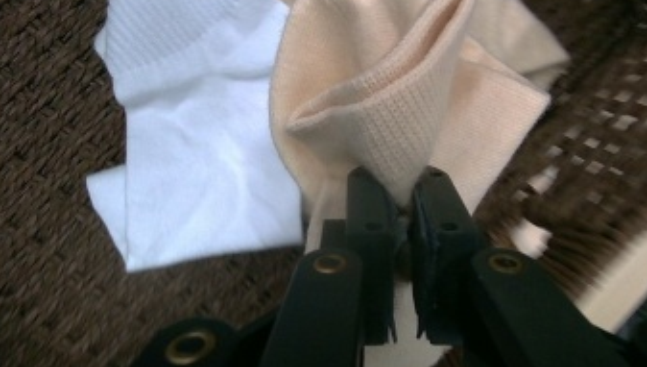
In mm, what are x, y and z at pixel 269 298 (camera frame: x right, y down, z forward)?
(-28, 60, 221)

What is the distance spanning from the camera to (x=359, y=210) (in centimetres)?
8.9

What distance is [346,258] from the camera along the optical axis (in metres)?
0.075

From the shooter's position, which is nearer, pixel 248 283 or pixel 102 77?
pixel 102 77

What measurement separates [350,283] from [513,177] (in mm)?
152

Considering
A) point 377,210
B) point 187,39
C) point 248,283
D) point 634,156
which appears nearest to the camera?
point 377,210

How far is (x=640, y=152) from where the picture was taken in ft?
0.493

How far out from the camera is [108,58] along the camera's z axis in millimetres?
175

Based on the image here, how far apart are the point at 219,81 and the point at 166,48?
0.082ft

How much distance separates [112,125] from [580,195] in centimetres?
20.6

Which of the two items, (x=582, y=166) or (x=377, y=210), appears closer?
(x=377, y=210)

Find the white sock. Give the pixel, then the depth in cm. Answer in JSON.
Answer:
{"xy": [187, 133], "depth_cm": 19.5}

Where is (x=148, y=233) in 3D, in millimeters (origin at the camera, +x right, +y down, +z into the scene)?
(-78, 22, 194)

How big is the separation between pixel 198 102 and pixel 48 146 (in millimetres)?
70

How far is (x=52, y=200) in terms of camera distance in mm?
199

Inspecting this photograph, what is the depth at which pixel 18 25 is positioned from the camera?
0.186 metres

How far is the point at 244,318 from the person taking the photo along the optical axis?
8.67 inches

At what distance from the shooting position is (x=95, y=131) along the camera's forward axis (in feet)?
0.649

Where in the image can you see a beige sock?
(400,95)
